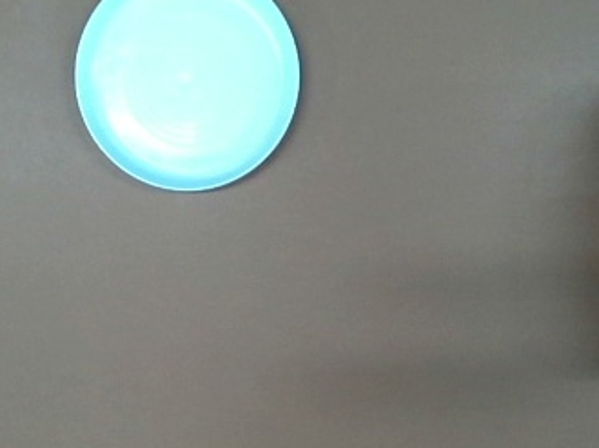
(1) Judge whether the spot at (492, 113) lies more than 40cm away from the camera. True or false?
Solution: True.
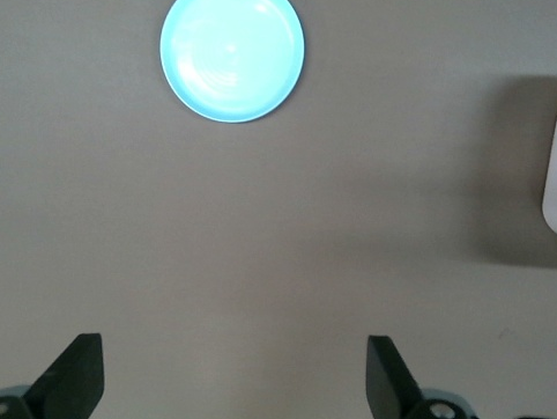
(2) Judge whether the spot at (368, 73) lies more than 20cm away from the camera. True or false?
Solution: True.
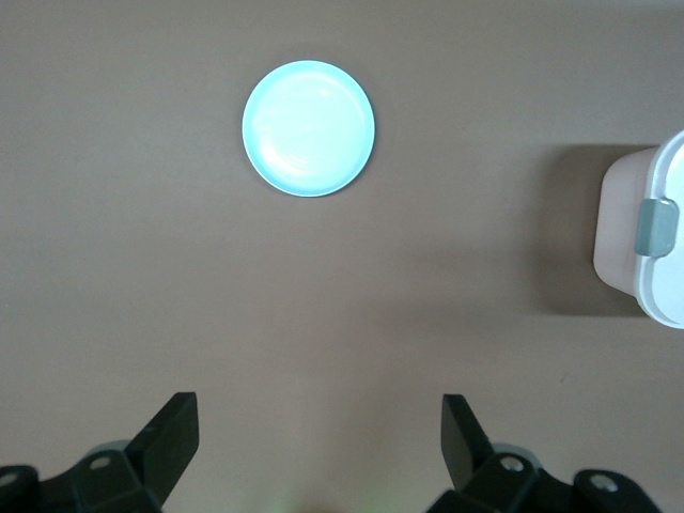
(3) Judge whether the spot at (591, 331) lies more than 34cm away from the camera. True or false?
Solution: True.
